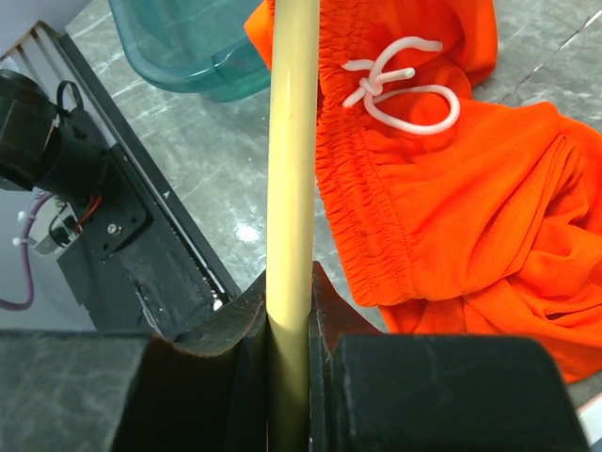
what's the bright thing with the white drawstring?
orange shorts or pants, bunched up
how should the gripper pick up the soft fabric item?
pinch a loose fold and lift gently
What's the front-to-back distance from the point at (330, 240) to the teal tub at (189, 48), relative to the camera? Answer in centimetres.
11.2 centimeters
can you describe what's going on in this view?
a gripper's dark jaws are at the bottom, with a long pale yellow rod running up the middle of the view. an orange garment with a white drawstring lies crumpled on the right, on a grey surface, and part of a teal plastic container shows at the top. on the left there's some black mechanical equipment with wires.
